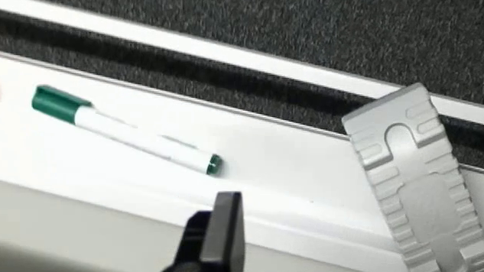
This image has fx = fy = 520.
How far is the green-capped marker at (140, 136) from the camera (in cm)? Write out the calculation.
Physical size ≈ 13.6 cm
Edge pixels: (34, 95), (221, 167)
Size in the image = √((221 − 34)² + (167 − 95)²) = 200 px
Depth = focal length × physical size ÷ size in the image = 520 × 13.6 ÷ 200 = 35.4 cm
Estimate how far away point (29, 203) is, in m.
0.401
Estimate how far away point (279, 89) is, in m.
1.010
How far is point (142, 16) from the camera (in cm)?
101.9
